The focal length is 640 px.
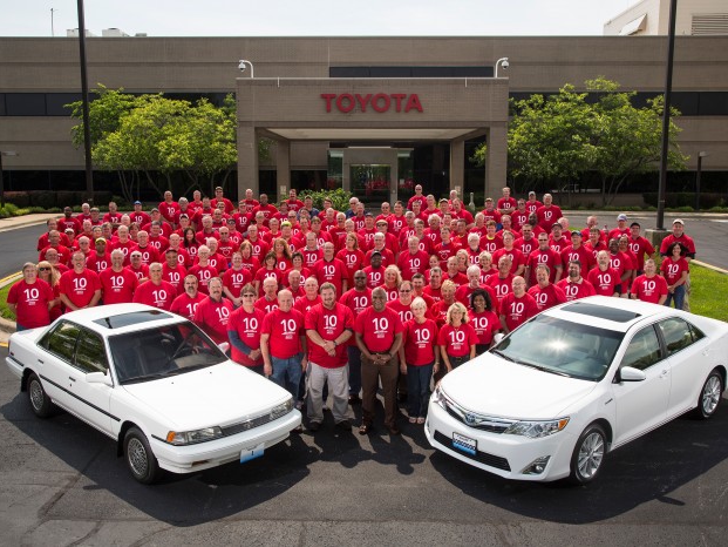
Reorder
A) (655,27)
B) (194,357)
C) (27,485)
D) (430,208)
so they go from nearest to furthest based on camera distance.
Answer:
(27,485), (194,357), (430,208), (655,27)

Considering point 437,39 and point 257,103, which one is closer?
point 257,103

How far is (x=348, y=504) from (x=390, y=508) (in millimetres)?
398

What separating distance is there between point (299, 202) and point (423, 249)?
5557mm

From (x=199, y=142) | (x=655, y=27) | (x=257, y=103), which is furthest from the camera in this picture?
(x=655, y=27)

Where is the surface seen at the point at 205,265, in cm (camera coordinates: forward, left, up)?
(1001, 247, 12)

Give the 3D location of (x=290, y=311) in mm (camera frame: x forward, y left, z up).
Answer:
(7717, 888, -458)

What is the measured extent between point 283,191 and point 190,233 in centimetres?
1218

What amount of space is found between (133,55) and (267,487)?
40.2 meters

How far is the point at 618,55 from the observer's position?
4135 cm

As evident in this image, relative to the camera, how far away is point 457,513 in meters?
5.86

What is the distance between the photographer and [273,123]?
21.6 metres

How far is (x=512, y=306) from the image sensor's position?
8881mm

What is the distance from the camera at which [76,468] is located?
6.61m

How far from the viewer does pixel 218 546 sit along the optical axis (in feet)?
17.3

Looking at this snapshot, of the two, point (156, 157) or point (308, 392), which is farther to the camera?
point (156, 157)

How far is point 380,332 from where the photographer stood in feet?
25.0

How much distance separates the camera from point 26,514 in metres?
5.71

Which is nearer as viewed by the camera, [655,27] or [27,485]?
[27,485]

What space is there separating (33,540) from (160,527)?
1.02m

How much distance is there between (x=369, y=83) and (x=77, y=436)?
1669cm

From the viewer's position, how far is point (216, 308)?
8647 mm

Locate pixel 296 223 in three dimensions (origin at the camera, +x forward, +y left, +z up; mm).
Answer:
(13052, 1382, 1012)
